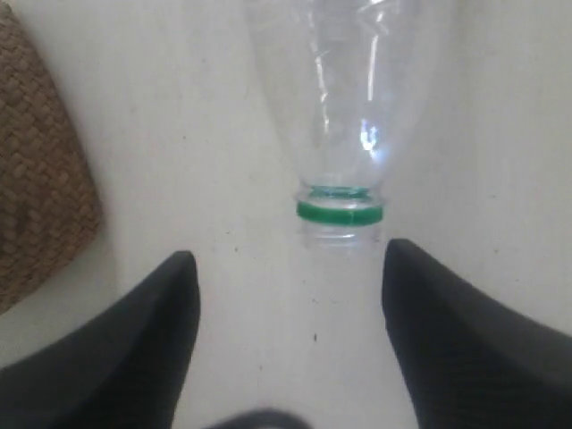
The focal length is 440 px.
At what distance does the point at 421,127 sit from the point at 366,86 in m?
0.03

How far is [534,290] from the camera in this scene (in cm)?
15.8

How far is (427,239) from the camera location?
17.3 centimetres

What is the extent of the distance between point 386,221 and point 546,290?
0.197 feet

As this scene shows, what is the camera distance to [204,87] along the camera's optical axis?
21.1 cm

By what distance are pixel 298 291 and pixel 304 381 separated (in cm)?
4.4

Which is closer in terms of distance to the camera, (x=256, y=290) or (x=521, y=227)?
(x=521, y=227)

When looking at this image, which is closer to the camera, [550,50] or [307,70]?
[550,50]

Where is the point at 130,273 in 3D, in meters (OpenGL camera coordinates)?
(-0.090, -0.046, -0.259)

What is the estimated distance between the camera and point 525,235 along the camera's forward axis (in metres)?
0.16

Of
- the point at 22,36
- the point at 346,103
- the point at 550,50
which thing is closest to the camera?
the point at 550,50

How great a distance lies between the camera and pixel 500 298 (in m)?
0.16

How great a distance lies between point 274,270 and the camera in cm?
21.0

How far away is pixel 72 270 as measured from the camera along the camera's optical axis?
0.28m

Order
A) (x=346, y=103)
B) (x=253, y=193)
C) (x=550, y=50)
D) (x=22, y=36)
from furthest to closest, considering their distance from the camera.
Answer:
(x=22, y=36) → (x=253, y=193) → (x=346, y=103) → (x=550, y=50)

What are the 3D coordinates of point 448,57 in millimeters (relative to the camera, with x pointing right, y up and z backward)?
(59, 49, -159)

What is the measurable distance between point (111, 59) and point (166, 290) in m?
0.18

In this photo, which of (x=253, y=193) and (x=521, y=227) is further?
(x=253, y=193)

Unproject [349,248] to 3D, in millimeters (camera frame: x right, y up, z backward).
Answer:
(28, -23, -189)

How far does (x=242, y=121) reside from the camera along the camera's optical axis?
0.671ft

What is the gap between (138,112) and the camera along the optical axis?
9.22 inches

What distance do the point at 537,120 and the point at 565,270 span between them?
0.05m

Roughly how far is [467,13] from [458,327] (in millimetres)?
116
